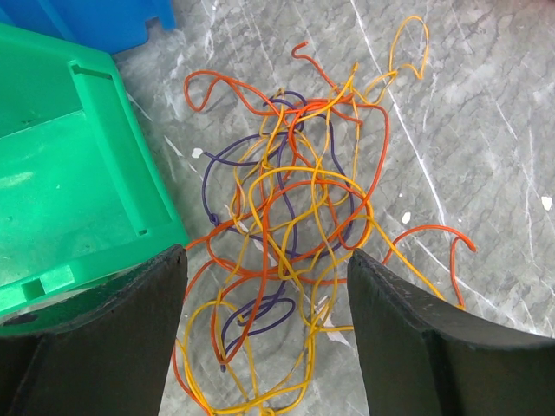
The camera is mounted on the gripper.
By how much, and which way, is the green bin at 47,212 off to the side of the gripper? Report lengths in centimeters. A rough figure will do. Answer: left: 13cm
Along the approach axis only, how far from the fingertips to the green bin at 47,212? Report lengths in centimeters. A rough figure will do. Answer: about 5cm
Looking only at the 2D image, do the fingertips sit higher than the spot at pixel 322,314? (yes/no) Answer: yes
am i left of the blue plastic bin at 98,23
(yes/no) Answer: no
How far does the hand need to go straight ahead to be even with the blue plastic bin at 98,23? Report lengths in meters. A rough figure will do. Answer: about 0.13m
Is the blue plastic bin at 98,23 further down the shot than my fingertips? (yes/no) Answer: no
